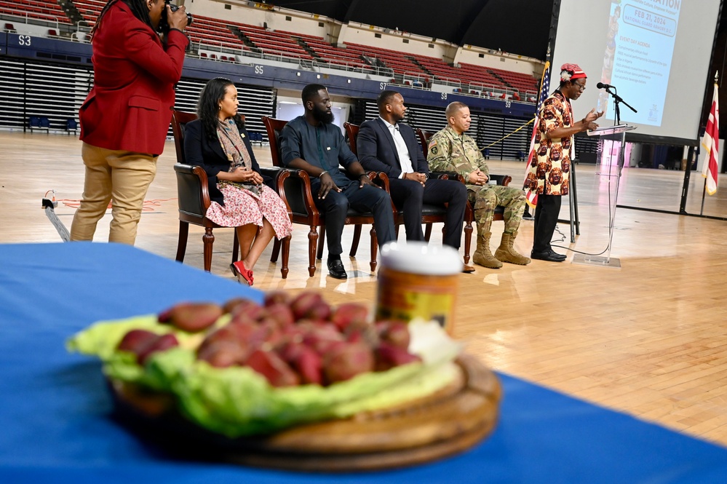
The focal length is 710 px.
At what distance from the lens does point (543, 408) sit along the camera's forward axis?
0.71 metres

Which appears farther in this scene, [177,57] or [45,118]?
[45,118]

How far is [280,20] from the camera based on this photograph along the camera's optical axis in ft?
74.3

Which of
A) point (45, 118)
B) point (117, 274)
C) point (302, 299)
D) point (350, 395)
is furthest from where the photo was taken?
point (45, 118)

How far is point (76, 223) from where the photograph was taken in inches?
129

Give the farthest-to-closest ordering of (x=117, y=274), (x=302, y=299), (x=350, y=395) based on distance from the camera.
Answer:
(x=117, y=274), (x=302, y=299), (x=350, y=395)

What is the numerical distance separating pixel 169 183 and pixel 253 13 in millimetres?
14520

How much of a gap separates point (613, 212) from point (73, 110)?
1528 centimetres

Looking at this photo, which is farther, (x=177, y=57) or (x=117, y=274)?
(x=177, y=57)

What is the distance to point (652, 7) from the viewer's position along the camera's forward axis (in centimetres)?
719

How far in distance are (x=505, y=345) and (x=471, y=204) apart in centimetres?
212

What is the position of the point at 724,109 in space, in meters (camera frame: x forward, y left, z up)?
(24.58, -12.56, 4.61)

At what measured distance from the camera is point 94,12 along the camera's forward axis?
18.6 m

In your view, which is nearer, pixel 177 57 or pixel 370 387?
pixel 370 387

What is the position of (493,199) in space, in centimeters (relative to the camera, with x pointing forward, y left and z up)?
(498, -92, 30)

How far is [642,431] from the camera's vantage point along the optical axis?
0.70m

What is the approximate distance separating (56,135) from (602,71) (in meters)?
14.0

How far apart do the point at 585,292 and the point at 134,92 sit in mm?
2826

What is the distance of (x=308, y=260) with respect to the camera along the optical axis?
4.70m

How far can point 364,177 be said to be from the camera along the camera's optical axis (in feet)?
14.5

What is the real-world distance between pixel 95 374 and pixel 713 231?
8.42 meters

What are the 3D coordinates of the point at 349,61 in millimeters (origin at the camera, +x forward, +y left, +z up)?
(22859, 447, 5839)

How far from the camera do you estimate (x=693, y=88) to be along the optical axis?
8102 millimetres
